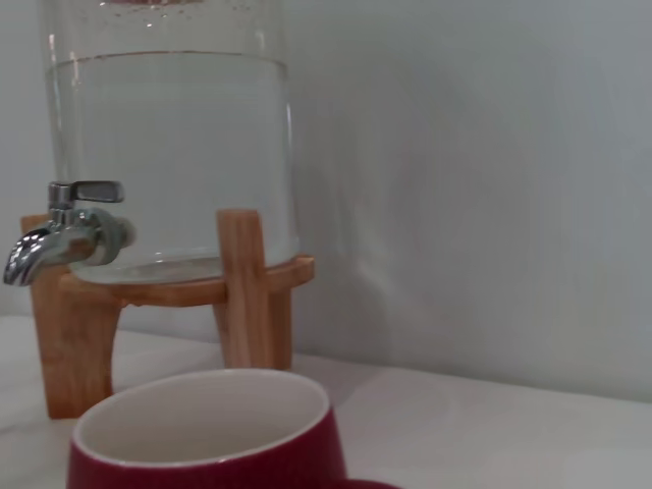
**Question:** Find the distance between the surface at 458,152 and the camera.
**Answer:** 0.460 meters

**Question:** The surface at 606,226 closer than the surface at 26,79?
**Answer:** yes

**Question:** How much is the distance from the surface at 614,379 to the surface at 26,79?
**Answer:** 0.676 meters

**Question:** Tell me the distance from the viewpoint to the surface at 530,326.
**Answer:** 0.457 meters

